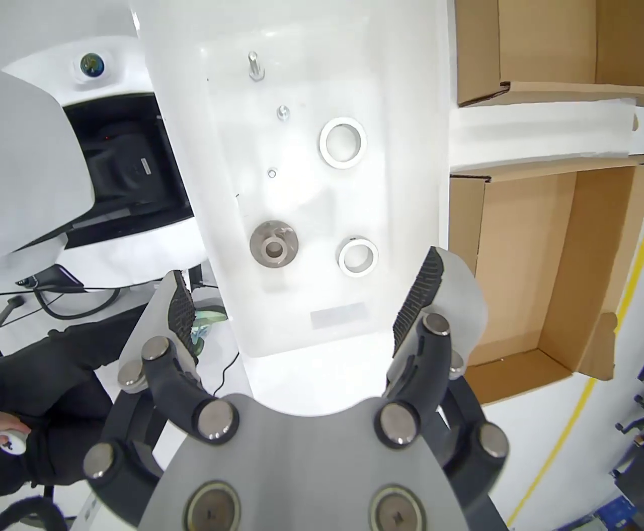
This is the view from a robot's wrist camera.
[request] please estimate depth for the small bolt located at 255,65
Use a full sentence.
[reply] Seen from the camera, the small bolt located at 255,65 lies at a depth of 0.203m.
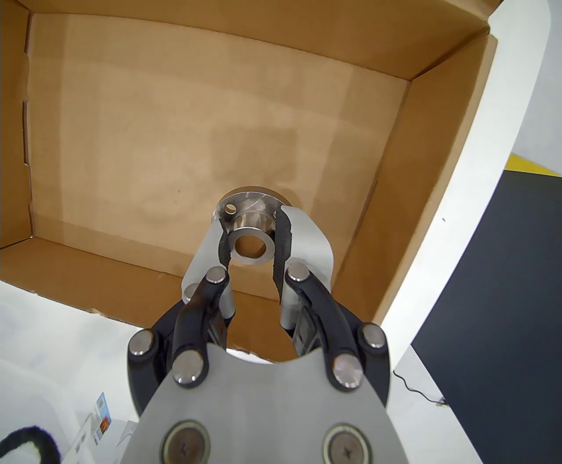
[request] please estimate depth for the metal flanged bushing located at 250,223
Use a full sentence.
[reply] Seen from the camera, the metal flanged bushing located at 250,223 lies at a depth of 0.126m.
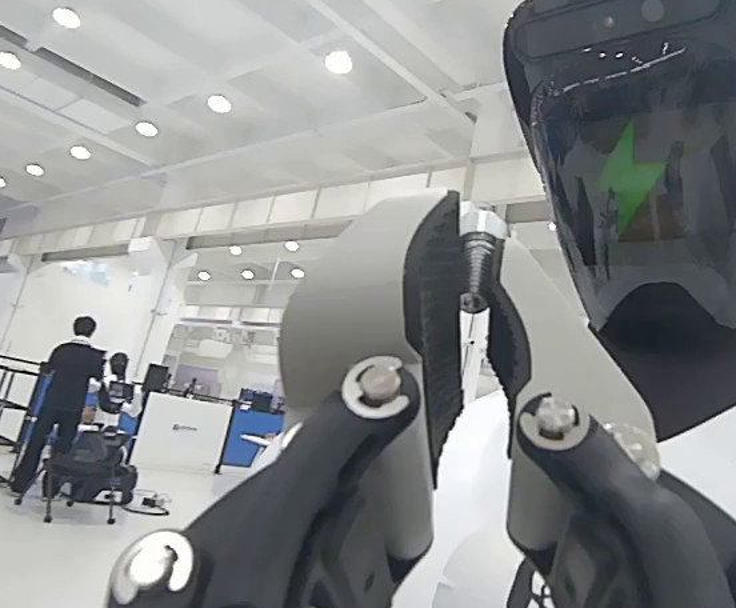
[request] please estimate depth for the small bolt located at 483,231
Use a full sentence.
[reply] Seen from the camera, the small bolt located at 483,231 lies at a depth of 0.125m.
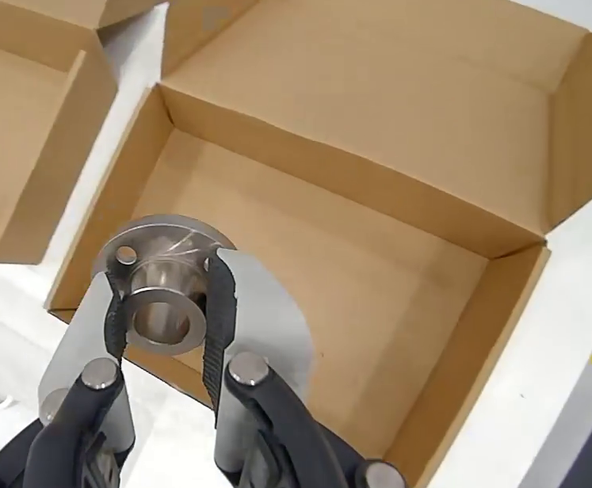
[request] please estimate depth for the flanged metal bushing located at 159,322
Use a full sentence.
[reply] Seen from the camera, the flanged metal bushing located at 159,322 lies at a depth of 0.124m.
